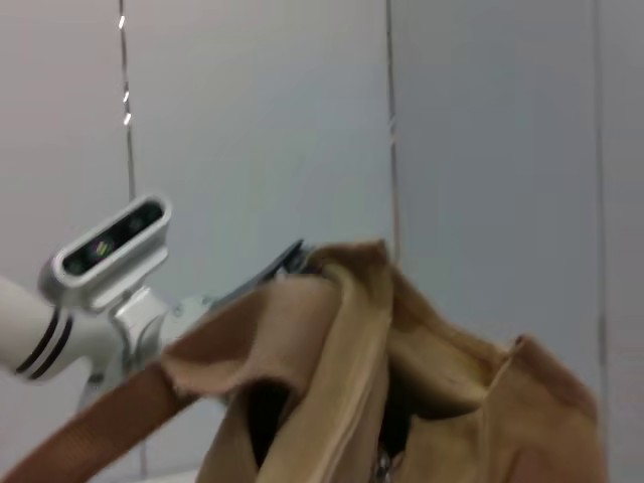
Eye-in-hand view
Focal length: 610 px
**Question:** Is distance camera to the surface at (125, 43) smaller than 51 inches? True or false?
**Answer:** True.

**Question:** Report the depth value at the surface at (412, 310). Reply in plain English.
**Answer:** From the viewpoint of this photo, the surface at (412, 310) is 10.1 inches away.

**Question:** Depth to the surface at (309, 49), please. Reply in plain English.
**Answer:** Measured from the camera, the surface at (309, 49) is 36.8 inches away.

**Question:** Which is nearer to us in this shot, the surface at (345, 363) or the surface at (567, 195)? Reply in plain English.
**Answer:** The surface at (345, 363) and the surface at (567, 195) differ in depth, and the closer of them is the surface at (345, 363).

**Question:** Is the surface at (298, 384) farther from the camera than the surface at (334, 232), or is it the other way around? Reply in plain English.
**Answer:** In this photo, of the surface at (298, 384) and the surface at (334, 232), the more distant one is the surface at (334, 232).

